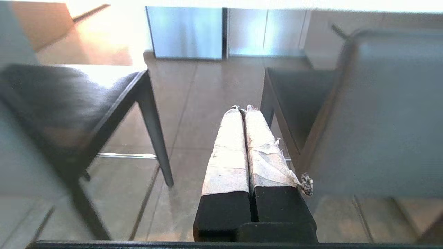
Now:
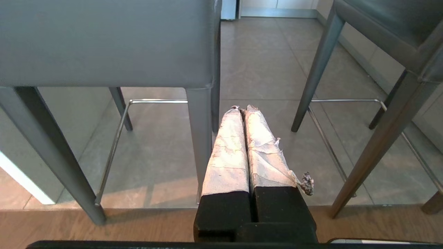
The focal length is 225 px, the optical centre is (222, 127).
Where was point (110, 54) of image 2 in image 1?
out of view
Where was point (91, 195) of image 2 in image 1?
out of view
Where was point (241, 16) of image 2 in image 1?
[229, 56]
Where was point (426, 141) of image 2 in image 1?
[394, 208]
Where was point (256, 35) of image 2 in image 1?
[240, 76]
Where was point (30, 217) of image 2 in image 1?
out of view
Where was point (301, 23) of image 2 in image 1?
[288, 63]
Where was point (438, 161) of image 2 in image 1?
[403, 233]
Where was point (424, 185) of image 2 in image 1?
out of view
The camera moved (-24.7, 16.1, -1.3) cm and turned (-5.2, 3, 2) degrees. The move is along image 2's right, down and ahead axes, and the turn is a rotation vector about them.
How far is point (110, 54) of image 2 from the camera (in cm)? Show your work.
Match in image 1: out of view, so can't triangulate
Depth by eye ~ 31.6 cm
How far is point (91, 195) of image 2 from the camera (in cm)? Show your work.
Match in image 1: out of view, so can't triangulate
Depth by eye ~ 62.9 cm
